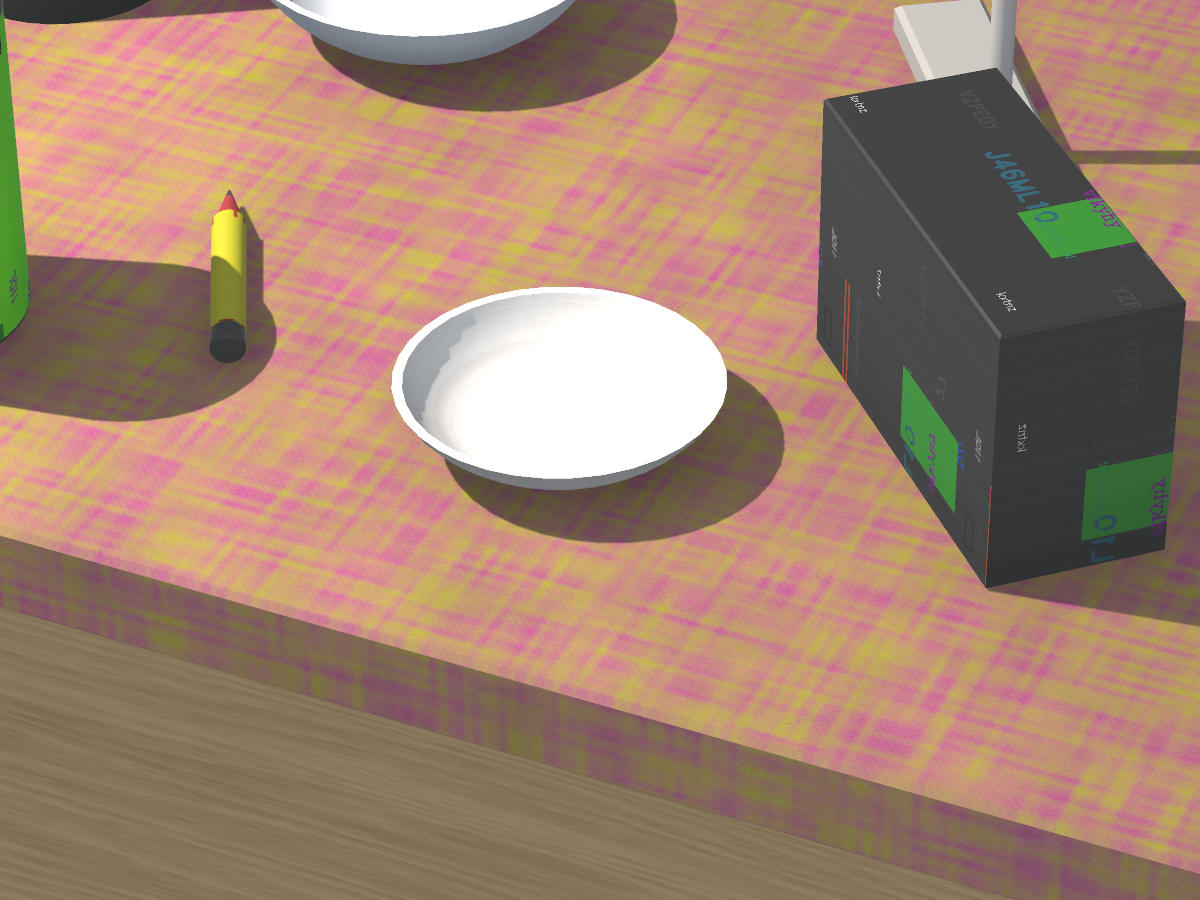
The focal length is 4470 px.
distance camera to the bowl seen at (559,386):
4.3 ft
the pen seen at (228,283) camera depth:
4.4 ft
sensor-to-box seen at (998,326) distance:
3.9 ft
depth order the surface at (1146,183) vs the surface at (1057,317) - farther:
the surface at (1146,183)
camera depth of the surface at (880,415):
4.2 ft
